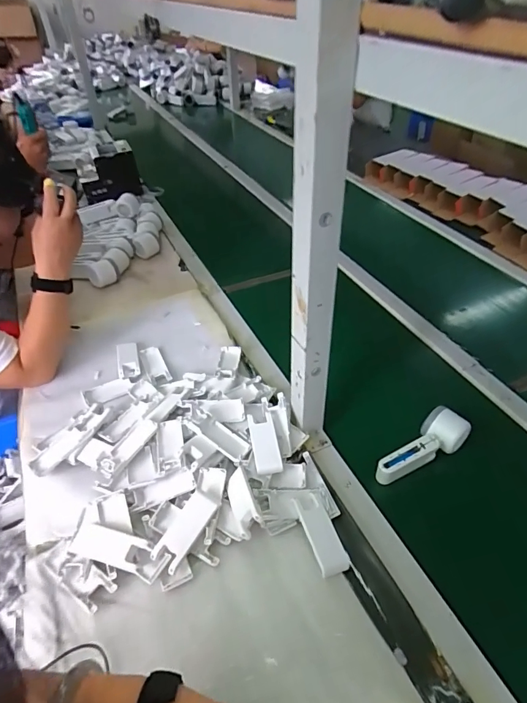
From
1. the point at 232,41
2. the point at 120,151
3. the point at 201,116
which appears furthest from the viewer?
the point at 201,116

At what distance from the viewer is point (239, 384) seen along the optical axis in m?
0.748

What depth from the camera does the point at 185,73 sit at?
2.269 meters

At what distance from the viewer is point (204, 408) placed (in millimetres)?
668

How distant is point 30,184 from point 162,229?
49.0cm

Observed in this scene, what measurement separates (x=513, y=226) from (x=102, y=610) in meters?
1.217

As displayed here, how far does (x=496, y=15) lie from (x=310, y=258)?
0.264 metres

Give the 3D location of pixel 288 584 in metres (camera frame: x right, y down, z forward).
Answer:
(0.030, 0.286, 0.525)

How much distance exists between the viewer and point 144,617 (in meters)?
0.501

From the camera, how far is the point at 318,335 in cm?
56.6

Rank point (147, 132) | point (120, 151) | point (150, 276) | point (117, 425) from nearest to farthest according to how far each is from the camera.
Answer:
point (117, 425)
point (150, 276)
point (120, 151)
point (147, 132)

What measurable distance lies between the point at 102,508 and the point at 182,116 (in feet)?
7.486

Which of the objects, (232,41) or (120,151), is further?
(120,151)

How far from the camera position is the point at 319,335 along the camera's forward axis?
56.6 centimetres

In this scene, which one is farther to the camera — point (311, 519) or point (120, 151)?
point (120, 151)

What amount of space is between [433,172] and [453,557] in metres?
1.216

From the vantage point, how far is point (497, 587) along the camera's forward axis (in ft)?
2.402

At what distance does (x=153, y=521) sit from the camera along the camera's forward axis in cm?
56.3

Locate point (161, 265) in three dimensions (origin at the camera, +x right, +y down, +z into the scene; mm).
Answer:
(-260, -219, 1088)

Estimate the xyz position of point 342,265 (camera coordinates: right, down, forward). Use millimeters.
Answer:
(180, -195, 976)

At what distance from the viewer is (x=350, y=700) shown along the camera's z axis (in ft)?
1.453

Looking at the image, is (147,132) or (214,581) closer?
(214,581)

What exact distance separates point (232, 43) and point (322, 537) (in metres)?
0.661
